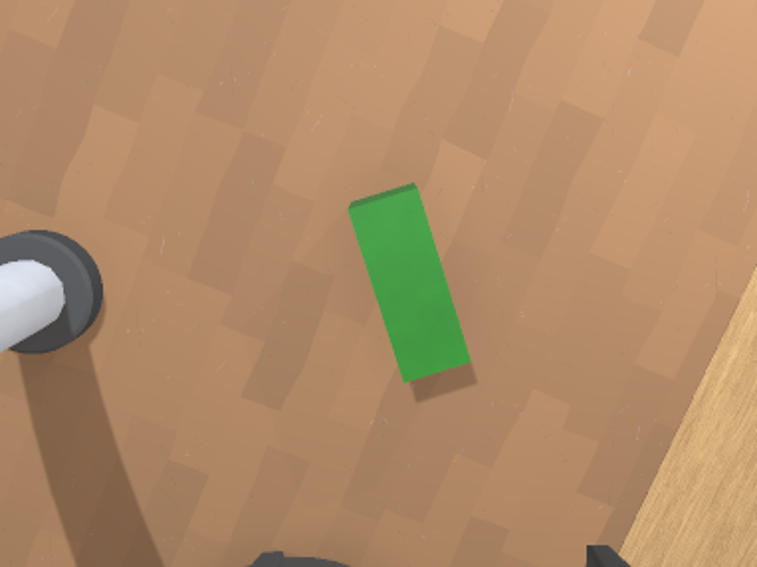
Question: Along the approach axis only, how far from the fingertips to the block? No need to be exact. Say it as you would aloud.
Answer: two hundred eighty-six millimetres

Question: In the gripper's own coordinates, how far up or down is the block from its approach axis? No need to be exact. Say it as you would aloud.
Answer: two millimetres up

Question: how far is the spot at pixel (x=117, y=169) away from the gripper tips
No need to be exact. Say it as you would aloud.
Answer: four hundred four millimetres

